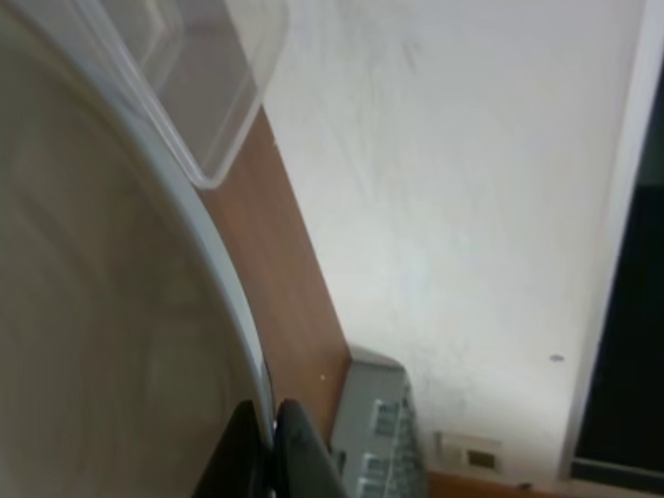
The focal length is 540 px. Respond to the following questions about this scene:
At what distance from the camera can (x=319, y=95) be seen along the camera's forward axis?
0.577 meters

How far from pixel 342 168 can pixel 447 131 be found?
0.133 metres

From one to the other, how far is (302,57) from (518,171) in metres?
0.260

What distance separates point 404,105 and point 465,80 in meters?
0.066

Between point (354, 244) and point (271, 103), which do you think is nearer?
point (271, 103)

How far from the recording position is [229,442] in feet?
0.245

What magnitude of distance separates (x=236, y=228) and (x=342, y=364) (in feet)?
1.527

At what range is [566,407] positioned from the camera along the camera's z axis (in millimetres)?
947

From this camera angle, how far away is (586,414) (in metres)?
0.957

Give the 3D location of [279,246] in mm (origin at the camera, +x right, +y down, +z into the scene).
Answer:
(-67, -3, 668)

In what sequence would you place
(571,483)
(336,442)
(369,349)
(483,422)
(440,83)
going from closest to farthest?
(440,83) < (336,442) < (369,349) < (483,422) < (571,483)

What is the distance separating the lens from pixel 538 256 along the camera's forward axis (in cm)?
69.1

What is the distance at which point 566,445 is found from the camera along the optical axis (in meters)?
1.044

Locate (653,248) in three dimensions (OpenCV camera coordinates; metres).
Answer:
(0.366, -0.001, 0.657)

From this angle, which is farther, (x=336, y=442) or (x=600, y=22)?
(x=336, y=442)

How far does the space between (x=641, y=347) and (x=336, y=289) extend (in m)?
0.433

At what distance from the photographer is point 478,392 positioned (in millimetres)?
985

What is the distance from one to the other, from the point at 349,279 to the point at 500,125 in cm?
34.6

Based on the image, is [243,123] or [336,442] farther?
[336,442]

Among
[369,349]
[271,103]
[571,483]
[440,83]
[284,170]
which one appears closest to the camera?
[440,83]

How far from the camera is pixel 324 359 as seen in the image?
851 millimetres

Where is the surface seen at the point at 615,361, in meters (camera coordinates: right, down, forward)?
(0.409, 0.163, 0.833)

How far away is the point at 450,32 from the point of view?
0.494m
